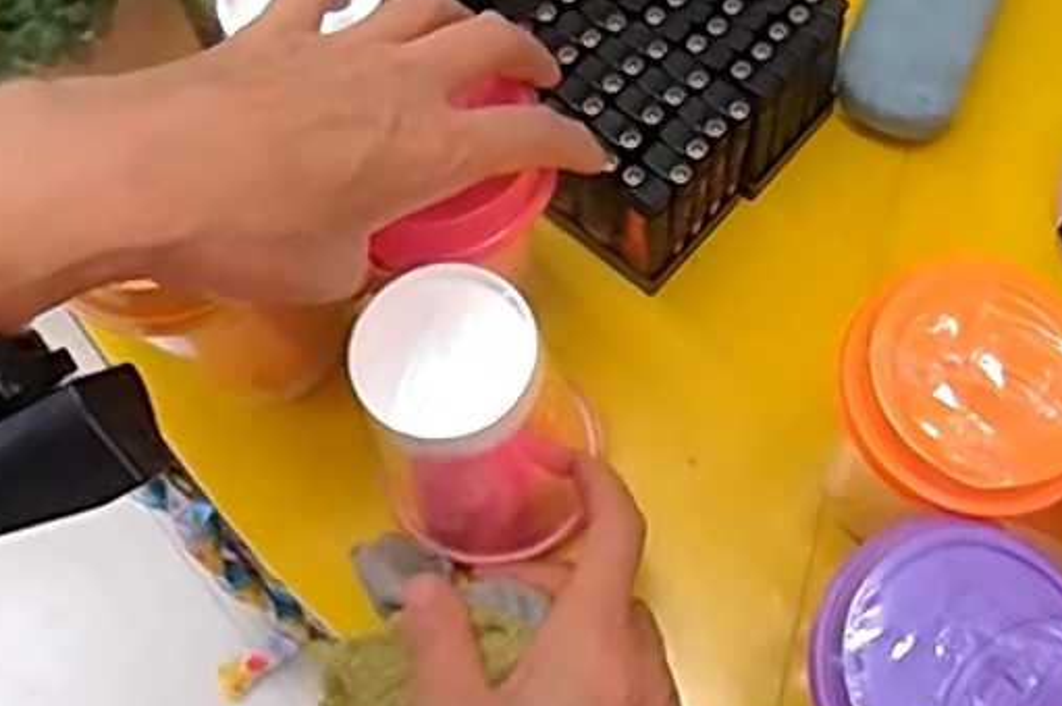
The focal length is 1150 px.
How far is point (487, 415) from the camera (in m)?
0.37
